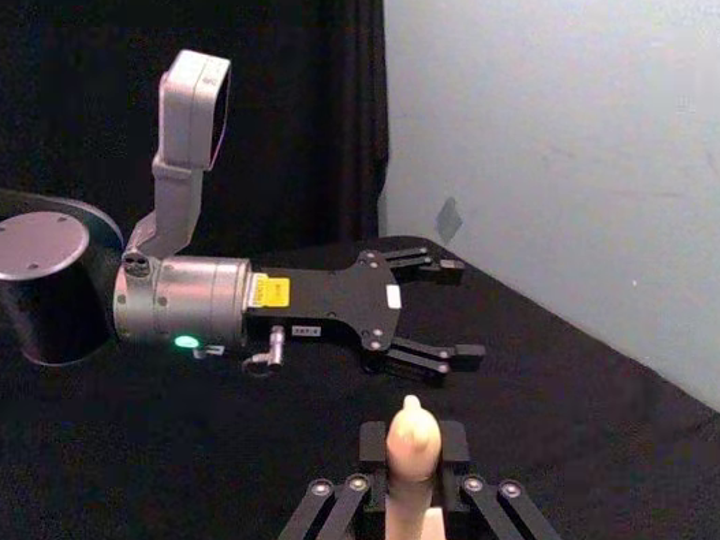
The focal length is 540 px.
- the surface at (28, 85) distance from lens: 77.3 cm.
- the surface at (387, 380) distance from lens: 49.4 cm.
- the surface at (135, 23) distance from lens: 79.4 cm.
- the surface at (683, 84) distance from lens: 43.3 cm.
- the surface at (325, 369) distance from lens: 51.3 cm.
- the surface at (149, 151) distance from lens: 86.0 cm.
